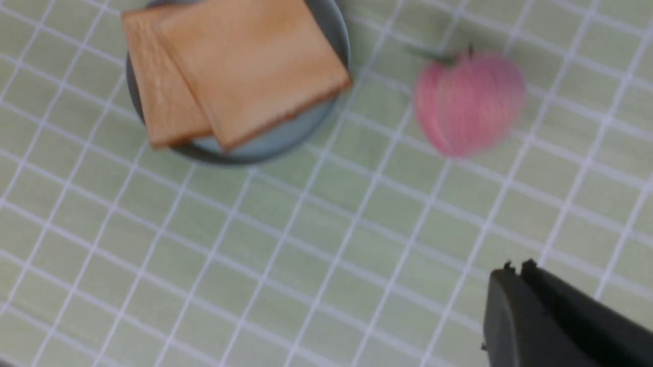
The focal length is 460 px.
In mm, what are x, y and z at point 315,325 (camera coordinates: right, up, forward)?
(-17, -108, 375)

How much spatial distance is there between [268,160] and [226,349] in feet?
0.52

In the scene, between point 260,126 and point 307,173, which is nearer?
point 260,126

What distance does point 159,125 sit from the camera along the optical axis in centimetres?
36.7

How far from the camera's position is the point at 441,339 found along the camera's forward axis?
1.186 ft

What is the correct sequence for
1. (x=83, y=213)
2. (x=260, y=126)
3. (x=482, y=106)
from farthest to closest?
1. (x=83, y=213)
2. (x=260, y=126)
3. (x=482, y=106)

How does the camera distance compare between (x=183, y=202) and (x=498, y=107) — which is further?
(x=183, y=202)

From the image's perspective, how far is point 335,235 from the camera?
14.94 inches

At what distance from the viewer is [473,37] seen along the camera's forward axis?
37.8 cm

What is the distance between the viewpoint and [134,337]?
393 mm

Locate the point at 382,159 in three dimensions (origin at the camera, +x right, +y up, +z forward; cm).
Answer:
(3.8, 2.7, 38.0)

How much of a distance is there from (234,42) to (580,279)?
1.052 ft

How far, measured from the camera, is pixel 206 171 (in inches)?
15.65

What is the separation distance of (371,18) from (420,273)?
216 millimetres

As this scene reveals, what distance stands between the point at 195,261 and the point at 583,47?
0.36 m

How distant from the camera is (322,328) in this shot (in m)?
0.37

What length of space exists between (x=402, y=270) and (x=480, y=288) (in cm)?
6.1

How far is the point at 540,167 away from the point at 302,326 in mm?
227

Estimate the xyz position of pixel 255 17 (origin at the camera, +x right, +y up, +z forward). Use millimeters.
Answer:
(-63, 136, 361)

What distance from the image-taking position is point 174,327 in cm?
38.9

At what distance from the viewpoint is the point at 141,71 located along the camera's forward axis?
374 mm

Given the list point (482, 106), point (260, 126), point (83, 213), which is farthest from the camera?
point (83, 213)

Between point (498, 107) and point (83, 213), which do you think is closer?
point (498, 107)
